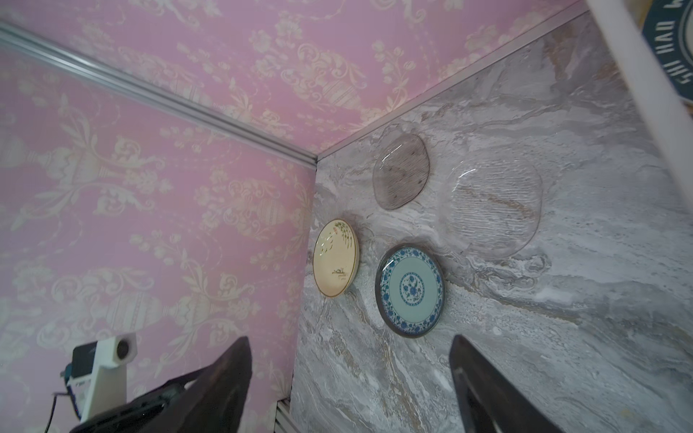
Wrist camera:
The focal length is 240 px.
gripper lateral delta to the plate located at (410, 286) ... 0.116 metres right
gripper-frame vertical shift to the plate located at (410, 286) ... 0.227 metres down
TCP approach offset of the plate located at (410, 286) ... 0.276 metres
